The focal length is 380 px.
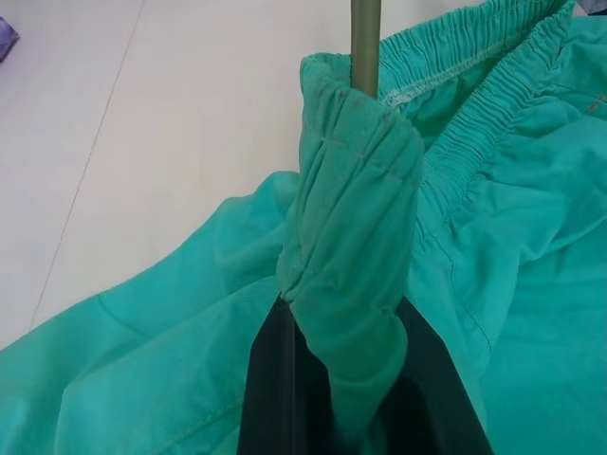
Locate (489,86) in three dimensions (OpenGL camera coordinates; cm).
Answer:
(5.9, 4.5, -11.7)

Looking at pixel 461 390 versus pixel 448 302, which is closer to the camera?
pixel 461 390

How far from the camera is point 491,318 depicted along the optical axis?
103mm

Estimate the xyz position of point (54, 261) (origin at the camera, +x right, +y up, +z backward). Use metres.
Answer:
(-0.164, -0.021, -0.244)

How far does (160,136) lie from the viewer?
0.934 ft

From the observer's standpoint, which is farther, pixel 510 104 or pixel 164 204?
pixel 164 204

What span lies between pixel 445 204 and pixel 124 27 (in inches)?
16.66

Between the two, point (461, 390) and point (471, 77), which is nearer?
point (461, 390)

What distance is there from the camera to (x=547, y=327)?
0.112 m

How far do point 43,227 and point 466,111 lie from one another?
27.9cm

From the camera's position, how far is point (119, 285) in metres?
0.193

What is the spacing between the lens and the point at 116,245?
0.239 m

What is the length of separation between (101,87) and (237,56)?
133 millimetres

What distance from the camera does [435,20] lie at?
11.0 centimetres

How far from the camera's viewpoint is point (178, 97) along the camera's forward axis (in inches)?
12.06

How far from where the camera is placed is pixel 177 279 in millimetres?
180

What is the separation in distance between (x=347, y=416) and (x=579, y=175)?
102mm
